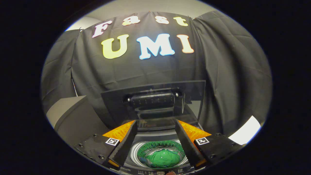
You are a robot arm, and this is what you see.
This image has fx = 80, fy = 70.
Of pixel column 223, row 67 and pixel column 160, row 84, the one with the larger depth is pixel column 223, row 67.
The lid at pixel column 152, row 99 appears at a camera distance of 21.9 cm.
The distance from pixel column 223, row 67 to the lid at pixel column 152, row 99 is 79.6 cm.
